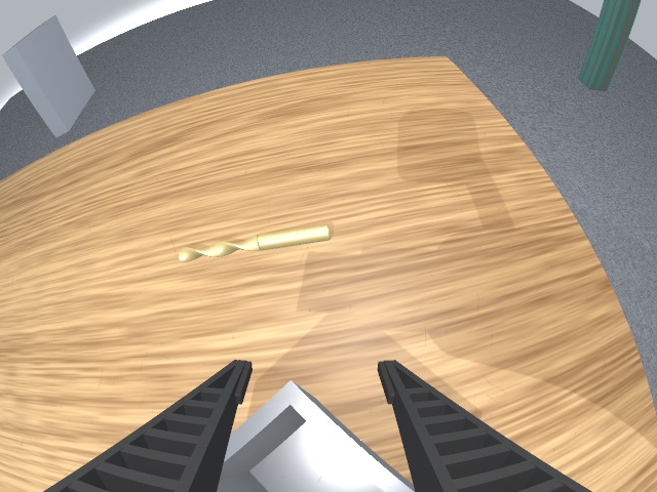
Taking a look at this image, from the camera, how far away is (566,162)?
44.10 inches

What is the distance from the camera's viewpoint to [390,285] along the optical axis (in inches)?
8.33

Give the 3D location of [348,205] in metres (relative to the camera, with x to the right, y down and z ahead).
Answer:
(0.016, -0.031, 0.250)

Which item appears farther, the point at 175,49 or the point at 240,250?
the point at 175,49

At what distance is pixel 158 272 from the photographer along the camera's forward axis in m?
0.233

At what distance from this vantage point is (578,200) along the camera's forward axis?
1.010 meters

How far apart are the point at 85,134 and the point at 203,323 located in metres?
2.190

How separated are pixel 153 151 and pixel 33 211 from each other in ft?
0.658

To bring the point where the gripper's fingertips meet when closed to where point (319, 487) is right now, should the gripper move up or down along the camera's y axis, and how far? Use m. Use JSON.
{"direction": "down", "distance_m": 0.093}

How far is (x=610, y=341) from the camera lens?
0.167 m

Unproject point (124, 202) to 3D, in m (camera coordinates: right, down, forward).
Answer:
(-0.205, -0.044, 0.280)

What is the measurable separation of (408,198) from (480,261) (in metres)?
0.076

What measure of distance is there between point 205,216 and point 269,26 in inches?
101.18

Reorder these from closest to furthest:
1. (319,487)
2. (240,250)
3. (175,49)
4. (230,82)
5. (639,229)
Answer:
(319,487)
(240,250)
(639,229)
(230,82)
(175,49)

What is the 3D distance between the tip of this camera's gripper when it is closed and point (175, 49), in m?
2.937

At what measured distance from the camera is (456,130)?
0.291 metres

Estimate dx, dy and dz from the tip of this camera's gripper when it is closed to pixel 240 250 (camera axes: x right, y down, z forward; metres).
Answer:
(-0.061, -0.038, 0.131)

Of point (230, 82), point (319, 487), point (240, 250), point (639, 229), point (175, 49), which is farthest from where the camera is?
point (175, 49)

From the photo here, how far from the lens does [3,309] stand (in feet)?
0.737

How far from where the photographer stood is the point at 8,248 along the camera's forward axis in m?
0.271

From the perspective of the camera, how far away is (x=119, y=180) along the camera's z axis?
0.300 meters

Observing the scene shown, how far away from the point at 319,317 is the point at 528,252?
0.532 feet

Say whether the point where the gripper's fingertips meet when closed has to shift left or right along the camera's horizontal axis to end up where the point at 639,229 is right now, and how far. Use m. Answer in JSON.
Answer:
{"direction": "right", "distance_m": 1.299}

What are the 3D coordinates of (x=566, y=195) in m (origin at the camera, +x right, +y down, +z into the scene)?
(0.934, -0.199, 1.028)

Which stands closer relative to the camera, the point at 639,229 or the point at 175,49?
the point at 639,229

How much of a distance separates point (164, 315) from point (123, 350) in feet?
0.145
